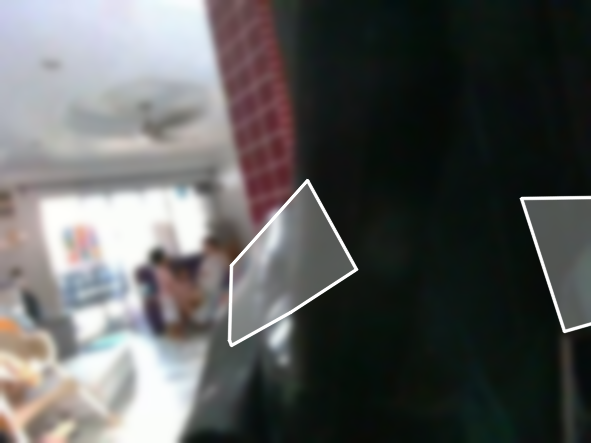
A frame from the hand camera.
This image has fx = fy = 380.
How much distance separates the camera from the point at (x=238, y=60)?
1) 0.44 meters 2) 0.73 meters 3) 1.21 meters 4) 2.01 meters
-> 2
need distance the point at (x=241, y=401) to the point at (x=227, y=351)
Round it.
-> 0.01 meters
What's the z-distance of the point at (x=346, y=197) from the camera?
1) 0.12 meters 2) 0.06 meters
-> 2
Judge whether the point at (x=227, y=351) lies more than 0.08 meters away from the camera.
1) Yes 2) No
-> 2
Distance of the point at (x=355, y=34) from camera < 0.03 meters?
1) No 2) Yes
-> 1
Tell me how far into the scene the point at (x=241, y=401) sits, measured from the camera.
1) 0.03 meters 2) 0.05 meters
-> 2
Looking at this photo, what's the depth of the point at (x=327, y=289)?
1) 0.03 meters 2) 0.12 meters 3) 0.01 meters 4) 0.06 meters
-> 4
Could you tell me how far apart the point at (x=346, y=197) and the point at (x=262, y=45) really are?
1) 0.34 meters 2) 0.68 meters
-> 2
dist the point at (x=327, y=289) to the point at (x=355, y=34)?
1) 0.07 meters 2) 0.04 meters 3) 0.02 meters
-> 2
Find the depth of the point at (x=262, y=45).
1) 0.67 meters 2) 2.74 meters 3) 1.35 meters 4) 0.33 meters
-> 1
